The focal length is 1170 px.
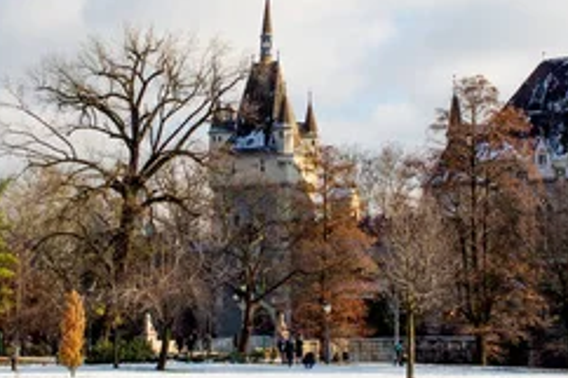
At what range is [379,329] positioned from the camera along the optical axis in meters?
66.3

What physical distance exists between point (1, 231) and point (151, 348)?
30.3 ft

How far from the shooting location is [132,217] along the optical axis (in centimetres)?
4510

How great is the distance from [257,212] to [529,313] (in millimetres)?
14823

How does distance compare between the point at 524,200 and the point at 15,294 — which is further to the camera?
the point at 15,294

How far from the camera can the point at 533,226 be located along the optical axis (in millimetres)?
48682

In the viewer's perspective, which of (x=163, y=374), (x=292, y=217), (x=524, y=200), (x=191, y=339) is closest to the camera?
(x=163, y=374)

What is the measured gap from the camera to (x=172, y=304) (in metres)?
49.6

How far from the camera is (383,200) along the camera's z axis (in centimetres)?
6309

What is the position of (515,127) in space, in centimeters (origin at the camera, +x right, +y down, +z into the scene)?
(930, -245, 4682)

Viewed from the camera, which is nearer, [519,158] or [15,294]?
[519,158]

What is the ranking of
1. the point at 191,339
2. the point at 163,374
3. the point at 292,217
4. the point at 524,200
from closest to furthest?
the point at 163,374 → the point at 524,200 → the point at 292,217 → the point at 191,339

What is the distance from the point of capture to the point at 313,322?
54.2 metres

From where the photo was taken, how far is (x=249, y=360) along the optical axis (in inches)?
2064

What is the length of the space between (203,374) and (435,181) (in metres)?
14.6

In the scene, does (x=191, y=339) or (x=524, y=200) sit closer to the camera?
(x=524, y=200)

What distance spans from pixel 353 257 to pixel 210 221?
661 cm

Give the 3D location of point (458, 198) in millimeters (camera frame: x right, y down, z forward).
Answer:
(7315, 386, 48877)

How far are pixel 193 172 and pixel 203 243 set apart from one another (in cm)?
853

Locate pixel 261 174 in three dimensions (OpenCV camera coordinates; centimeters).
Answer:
(-132, -86, 7006)

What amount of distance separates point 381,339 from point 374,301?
8.78ft

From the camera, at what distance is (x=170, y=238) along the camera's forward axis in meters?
53.0

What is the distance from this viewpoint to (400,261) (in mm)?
38681
